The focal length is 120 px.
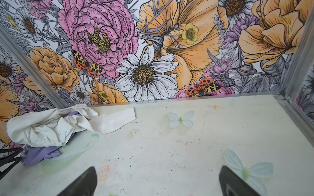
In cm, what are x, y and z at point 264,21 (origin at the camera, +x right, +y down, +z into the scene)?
(33.4, -22.1, 39.0)

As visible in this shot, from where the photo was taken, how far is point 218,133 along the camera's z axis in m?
0.396

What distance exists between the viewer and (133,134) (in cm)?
48.3

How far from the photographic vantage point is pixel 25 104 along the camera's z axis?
675 mm

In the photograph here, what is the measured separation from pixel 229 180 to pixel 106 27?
1.919ft

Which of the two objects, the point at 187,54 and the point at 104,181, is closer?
the point at 104,181

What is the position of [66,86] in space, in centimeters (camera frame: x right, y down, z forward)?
(-54.6, -6.4, 75.0)

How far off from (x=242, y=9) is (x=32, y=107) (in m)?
1.061

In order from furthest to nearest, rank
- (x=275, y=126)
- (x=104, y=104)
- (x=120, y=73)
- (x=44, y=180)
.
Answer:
(x=104, y=104), (x=120, y=73), (x=44, y=180), (x=275, y=126)

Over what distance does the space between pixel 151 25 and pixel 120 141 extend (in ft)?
1.390

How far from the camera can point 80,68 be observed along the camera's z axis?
2.126 ft

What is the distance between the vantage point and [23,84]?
67.9cm

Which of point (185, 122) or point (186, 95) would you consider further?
point (186, 95)

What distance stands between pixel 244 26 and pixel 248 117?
28.0cm

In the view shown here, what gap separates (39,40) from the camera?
60.7 cm

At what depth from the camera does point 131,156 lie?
409 mm

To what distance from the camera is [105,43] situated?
54.3cm
